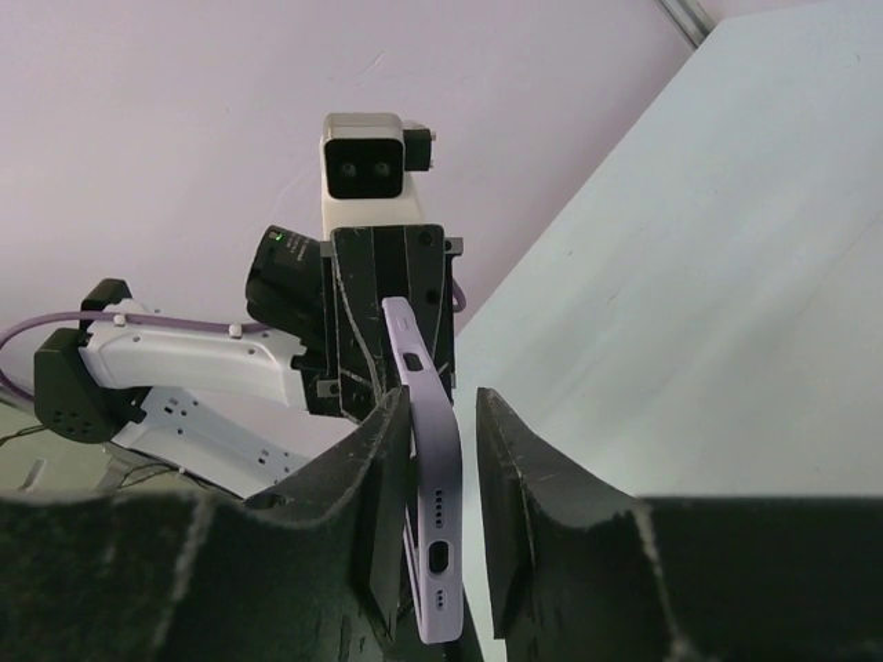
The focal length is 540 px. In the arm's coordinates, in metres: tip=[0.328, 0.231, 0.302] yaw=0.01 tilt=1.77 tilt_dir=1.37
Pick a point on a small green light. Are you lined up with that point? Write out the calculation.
Small green light: at (278, 237)
Spot straight below the gripper: (443, 395)
Error right in the image ≈ -0.121 m
Error up in the image ≈ 0.231 m
Image right, in the arm's axes = (cos(yaw), sin(yaw)) = (cos(0.01), sin(0.01)) = (1.000, 0.010)
Image up, in the arm's axes = (-sin(yaw), cos(yaw)) = (-0.010, 1.000)
Move = error right × image right + error up × image up = -0.121 × (1.000, 0.010) + 0.231 × (-0.010, 1.000) = (-0.123, 0.230) m
Target = tip + move = (0.328, 0.231) + (-0.123, 0.230) = (0.205, 0.461) m
Length of the move = √((-0.123)² + 0.230²) = 0.261 m
Lined up (within 0.02 m)? 0.261 ≥ 0.02, so no
